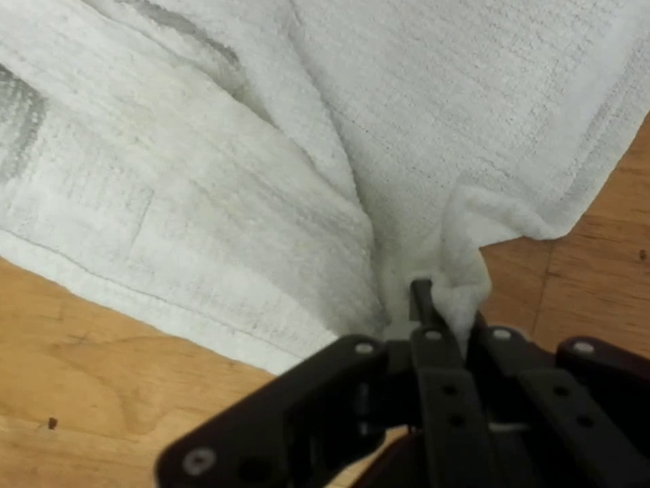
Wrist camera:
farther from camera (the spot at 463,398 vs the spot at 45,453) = spot at 45,453
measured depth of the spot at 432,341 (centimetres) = 12.4
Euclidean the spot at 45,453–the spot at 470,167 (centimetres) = 25.3
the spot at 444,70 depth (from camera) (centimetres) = 21.7
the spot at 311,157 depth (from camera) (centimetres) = 21.5
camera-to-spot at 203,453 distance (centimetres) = 8.7
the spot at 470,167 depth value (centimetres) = 21.9
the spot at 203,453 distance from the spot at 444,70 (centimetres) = 18.7
